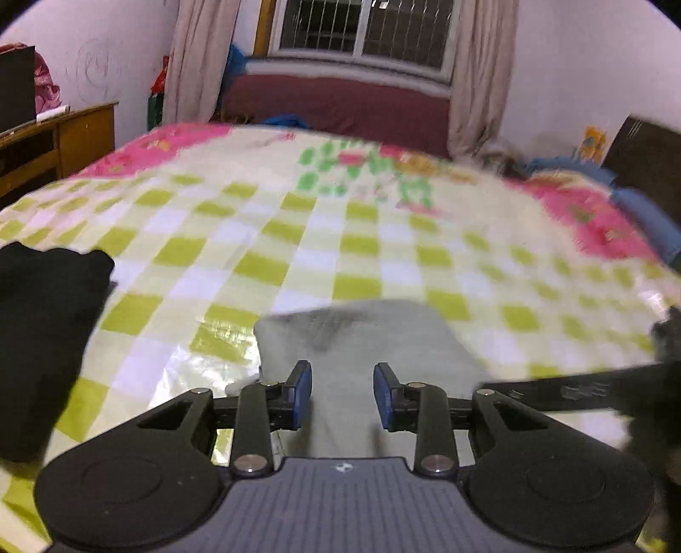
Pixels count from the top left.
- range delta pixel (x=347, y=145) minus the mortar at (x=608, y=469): not in this picture
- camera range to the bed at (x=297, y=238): 43cm
